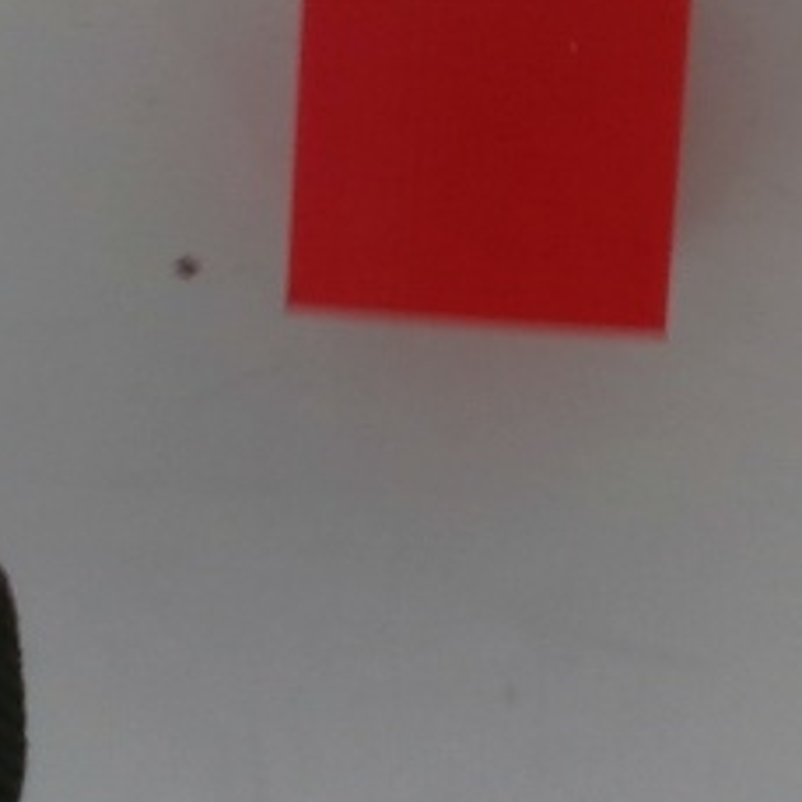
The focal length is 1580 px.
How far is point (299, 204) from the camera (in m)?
0.209
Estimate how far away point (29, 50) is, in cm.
26.0
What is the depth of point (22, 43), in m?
0.260
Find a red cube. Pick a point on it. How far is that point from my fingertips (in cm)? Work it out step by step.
Where the fingertips would meet: pixel (485, 676), depth ≈ 11.9 cm
Red cube: pixel (492, 36), depth ≈ 20.4 cm
Ahead = object depth - fingertip depth = 20.4 - 11.9 = 8.5 cm
Right of the fingertips ≈ 0.6 cm
Down from the fingertips ≈ -6.0 cm
Distance = sqrt(ahead^2 + right^2 + down^2) = sqrt(8.5^2 + 0.6^2 + (-6.0)^2) = 10.4 cm
